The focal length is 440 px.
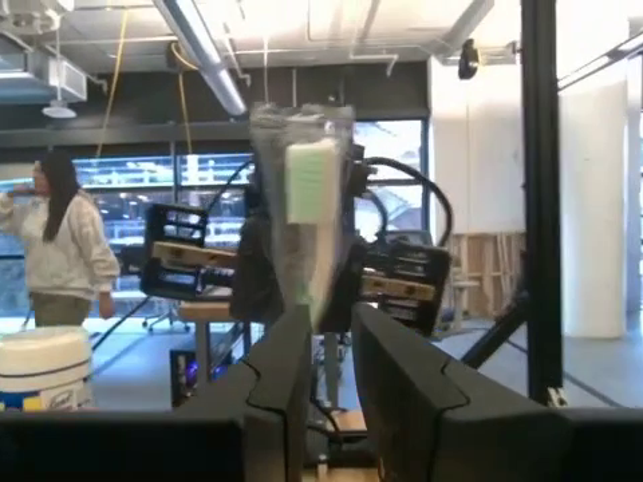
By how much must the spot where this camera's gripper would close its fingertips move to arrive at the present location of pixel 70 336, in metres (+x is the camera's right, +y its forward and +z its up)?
(-0.301, 0.383, -0.094)

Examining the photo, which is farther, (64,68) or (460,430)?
(64,68)

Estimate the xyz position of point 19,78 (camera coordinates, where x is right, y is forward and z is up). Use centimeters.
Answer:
(-286.4, 391.1, 154.4)

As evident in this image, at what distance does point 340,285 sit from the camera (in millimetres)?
240

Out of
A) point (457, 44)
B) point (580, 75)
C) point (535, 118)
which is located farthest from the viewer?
point (457, 44)

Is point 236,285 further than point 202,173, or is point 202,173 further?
point 202,173

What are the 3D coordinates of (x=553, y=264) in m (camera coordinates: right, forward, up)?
(0.309, 0.595, -0.031)

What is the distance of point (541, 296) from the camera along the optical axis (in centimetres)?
59.8

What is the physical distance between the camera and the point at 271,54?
4341 millimetres

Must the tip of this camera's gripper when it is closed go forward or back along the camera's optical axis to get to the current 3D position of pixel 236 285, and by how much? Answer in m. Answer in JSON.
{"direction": "forward", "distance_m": 0.128}

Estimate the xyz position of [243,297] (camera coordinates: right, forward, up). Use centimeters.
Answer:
(-4.4, 23.7, -3.1)

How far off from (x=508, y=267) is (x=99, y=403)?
3985 millimetres

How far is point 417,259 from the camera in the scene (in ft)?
0.883

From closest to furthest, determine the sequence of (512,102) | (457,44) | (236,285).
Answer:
(236,285)
(457,44)
(512,102)

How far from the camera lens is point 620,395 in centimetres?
292.1

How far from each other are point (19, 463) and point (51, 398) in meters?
0.538

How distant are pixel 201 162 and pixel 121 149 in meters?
0.891

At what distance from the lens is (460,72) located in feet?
14.494

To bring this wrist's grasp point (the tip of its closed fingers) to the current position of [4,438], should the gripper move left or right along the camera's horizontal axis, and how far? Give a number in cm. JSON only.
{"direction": "left", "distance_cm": 2.9}

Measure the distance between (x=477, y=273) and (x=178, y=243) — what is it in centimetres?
473.7

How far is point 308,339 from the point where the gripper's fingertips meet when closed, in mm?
25

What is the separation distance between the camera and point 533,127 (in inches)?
23.53

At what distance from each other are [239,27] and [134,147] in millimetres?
1711

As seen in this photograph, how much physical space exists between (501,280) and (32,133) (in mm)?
5268

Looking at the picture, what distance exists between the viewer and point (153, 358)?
11.927 ft

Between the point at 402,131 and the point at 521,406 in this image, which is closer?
the point at 521,406

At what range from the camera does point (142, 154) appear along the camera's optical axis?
4561 mm
